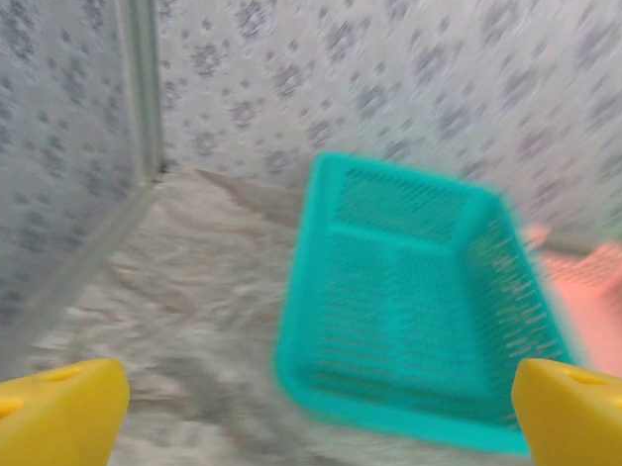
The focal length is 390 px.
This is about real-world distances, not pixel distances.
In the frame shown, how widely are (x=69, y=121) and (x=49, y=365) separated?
26.4cm

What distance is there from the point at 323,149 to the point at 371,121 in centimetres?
8.4

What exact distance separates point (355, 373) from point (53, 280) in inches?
13.49

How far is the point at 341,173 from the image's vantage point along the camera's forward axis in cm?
52.3

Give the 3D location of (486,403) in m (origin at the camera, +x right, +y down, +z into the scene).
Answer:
(0.180, 0.174, 0.391)

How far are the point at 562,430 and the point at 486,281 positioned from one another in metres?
0.433

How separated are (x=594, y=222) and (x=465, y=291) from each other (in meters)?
0.263

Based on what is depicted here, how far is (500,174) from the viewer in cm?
56.2

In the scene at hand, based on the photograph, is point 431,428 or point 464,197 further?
point 464,197

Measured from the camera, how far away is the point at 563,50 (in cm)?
45.3

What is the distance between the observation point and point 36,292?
1.366 ft

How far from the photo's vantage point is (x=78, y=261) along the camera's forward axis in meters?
0.448

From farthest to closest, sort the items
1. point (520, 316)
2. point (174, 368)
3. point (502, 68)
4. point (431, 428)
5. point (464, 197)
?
point (464, 197), point (502, 68), point (520, 316), point (174, 368), point (431, 428)

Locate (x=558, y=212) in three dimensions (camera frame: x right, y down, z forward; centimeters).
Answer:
(37.7, -3.2, 58.5)

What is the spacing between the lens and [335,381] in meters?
0.386

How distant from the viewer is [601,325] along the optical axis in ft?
1.687

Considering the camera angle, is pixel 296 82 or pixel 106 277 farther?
pixel 296 82

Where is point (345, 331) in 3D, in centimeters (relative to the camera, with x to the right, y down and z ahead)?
(3.8, 11.0, 43.2)

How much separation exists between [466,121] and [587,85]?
144 mm

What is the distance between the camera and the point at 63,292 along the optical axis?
1.344 feet

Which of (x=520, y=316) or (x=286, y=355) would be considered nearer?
(x=286, y=355)

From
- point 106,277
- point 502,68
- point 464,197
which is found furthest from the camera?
point 464,197

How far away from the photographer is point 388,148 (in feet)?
1.858
